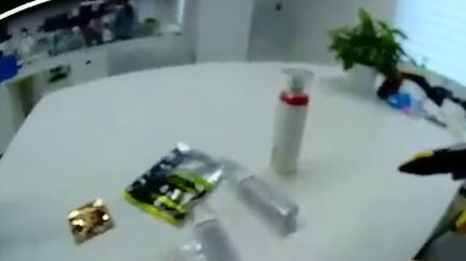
narrower than 100 millimeters, the white bottle?
Yes.
Between the small gold packet and the potted plant near x=369, y=43, which is further from where the shot was taken?
potted plant
